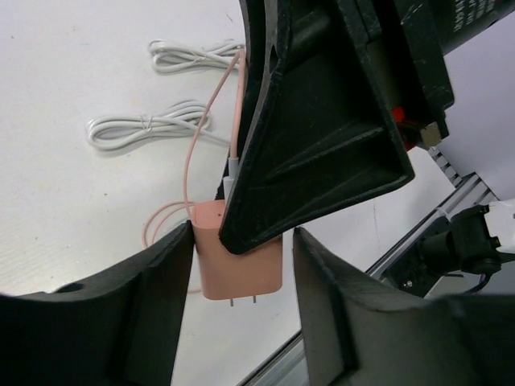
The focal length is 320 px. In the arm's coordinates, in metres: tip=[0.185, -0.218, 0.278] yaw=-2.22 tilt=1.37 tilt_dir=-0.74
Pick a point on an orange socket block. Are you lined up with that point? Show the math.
Orange socket block: pixel (253, 273)
Where the gripper would land if lowered straight down: (243, 232)
Error right in the picture: about 0.008 m
Error up in the picture: about -0.016 m
Picture right, in the arm's axes = (cos(yaw), sin(yaw)) = (cos(-2.22), sin(-2.22)) = (-0.605, -0.797)
Picture up, in the arm's axes = (-sin(yaw), cos(yaw)) = (0.797, -0.605)
Move = error right * picture right + error up * picture up = 0.008 * (-0.605, -0.797) + (-0.016) * (0.797, -0.605) = (-0.018, 0.003) m
Target = tip + move = (0.185, -0.218) + (-0.018, 0.003) = (0.167, -0.215) m
Distance to move = sqrt((-0.018)^2 + 0.003^2) = 0.018 m
Lined up (within 0.02 m)? 0.018 < 0.02, so yes
